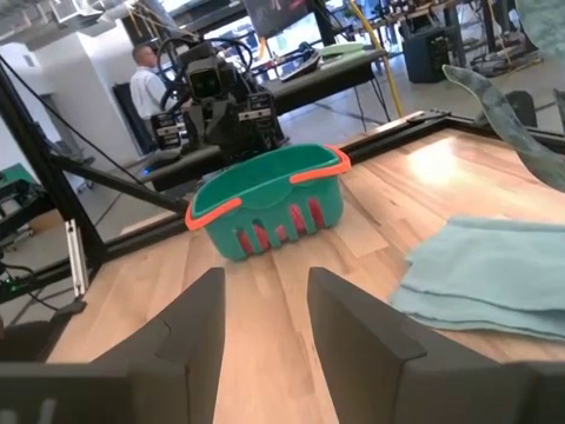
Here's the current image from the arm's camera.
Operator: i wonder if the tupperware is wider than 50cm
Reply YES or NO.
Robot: NO
